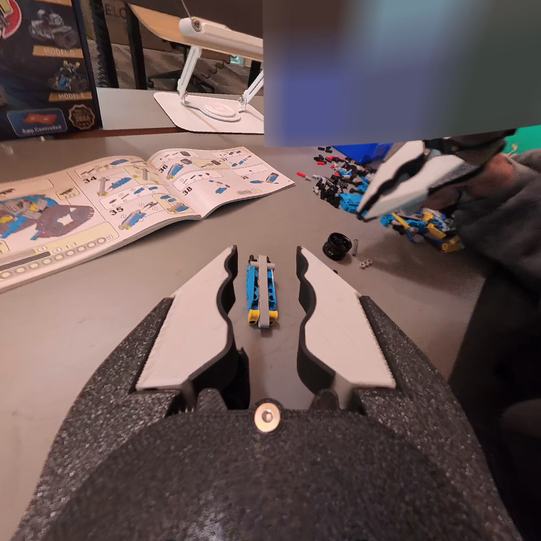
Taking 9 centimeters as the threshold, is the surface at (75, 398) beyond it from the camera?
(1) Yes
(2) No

(1)

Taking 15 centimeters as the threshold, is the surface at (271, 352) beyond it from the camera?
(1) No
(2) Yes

(2)

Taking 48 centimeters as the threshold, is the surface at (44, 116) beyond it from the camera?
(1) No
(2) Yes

(1)

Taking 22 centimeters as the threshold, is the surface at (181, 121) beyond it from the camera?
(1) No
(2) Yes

(2)

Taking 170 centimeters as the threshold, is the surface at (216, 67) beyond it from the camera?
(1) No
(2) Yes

(2)

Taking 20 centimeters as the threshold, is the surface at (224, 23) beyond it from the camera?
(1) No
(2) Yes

(2)

